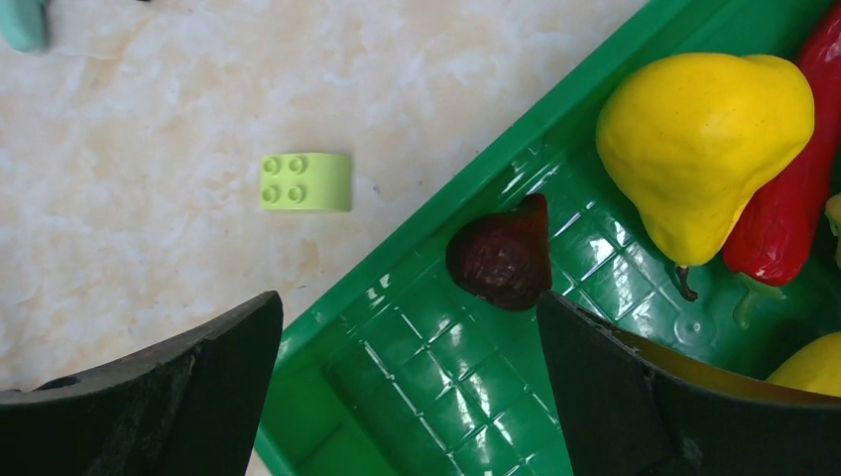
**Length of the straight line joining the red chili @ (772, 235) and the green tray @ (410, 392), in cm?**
18.6 cm.

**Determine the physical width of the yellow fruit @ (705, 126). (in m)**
0.066 m.

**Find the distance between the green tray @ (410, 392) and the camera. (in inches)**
9.4 in.

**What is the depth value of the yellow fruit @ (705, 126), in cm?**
14.8 cm.

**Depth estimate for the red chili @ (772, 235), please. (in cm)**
17.7 cm.

